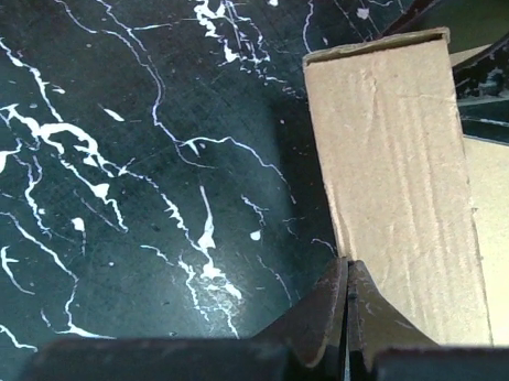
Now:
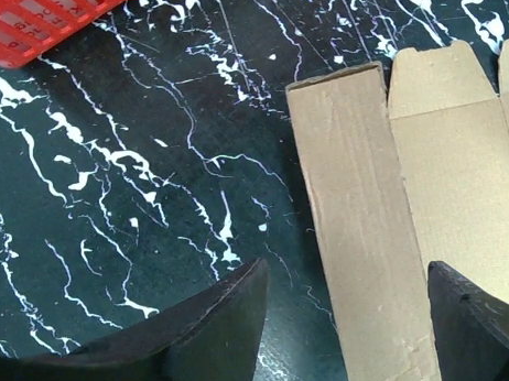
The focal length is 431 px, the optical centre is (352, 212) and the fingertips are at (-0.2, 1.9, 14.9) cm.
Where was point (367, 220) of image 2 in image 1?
[418, 264]
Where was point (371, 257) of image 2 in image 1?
[420, 311]
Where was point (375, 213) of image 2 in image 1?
[429, 254]
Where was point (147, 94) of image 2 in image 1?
[91, 42]
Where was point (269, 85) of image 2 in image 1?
[268, 42]
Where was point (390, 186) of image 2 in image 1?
[454, 218]
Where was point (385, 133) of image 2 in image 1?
[452, 141]
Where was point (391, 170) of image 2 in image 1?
[457, 195]
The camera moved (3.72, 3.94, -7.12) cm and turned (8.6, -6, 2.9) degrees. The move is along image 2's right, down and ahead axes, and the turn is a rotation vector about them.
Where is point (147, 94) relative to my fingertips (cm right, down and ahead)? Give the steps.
Match in image 1: (91, 42)
Lens distortion: small
With the camera's turn undone = (91, 42) rotated by (-8.6, 6, -2.9) degrees = (153, 131)
Shift in y = 131 - 94 = 37 px
Pixels from centre = 131 - 212 = -81 px
Depth = (focal length * move down - pixels from centre * move ahead) / shift = (431 * 3.94 - (-81) * (-7.12)) / 37 = (1698.14 - 576.72) / 37 = 1121.42 / 37 = 30.3 cm
Right of the camera: about -14.6 cm
Down from the camera: about -8.4 cm
From the fingertips = (right, down, depth) - fingertips = (-14.6, -8.4, 30.3) - (-0.2, 1.9, 14.9) = (-14.4, -10.3, 15.4) cm
Between the fingers? no
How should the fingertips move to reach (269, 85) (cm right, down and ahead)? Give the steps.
Match in image 1: (268, 42)
Lens distortion: small
With the camera's turn undone = (268, 42) rotated by (-8.6, 6, -2.9) degrees = (310, 118)
Shift in x = 310 - 269 = 41 px
Pixels from centre = 310 - 352 = -42 px
Depth = (focal length * move right - pixels from centre * move ahead) / shift = (431 * 3.72 - (-42) * (-7.12)) / 41 = (1603.32 - 299.04) / 41 = 1304.28 / 41 = 31.8 cm
Right of the camera = (x - centre x) * depth / focal length = (269 - 352) * 31.8 / 431 = -6.1 cm
Down from the camera = (y - centre y) * depth / focal length = (85 - 212) * 31.8 / 431 = -9.4 cm
From the fingertips = (right, down, depth) - fingertips = (-6.1, -9.4, 31.8) - (-0.2, 1.9, 14.9) = (-5.9, -11.3, 16.9) cm
Between the fingers? no
